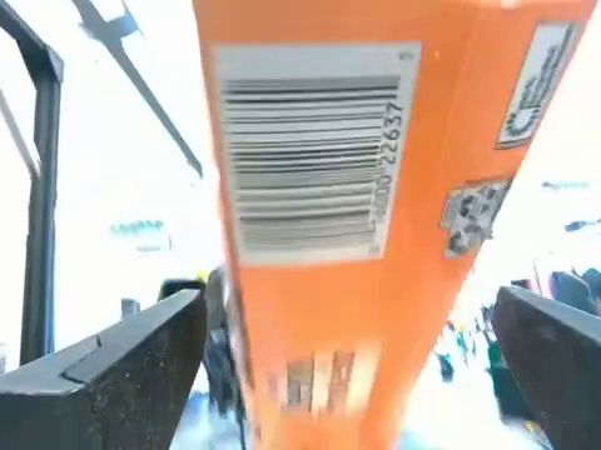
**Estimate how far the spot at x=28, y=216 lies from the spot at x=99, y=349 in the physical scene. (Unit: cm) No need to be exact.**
69 cm

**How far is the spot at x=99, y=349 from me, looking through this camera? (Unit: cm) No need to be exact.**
7 cm

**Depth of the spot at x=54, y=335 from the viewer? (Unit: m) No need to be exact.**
0.62 m

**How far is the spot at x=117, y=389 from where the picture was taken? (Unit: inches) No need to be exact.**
3 in

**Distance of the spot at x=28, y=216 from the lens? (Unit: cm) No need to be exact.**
64 cm

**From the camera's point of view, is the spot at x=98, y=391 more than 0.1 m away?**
no

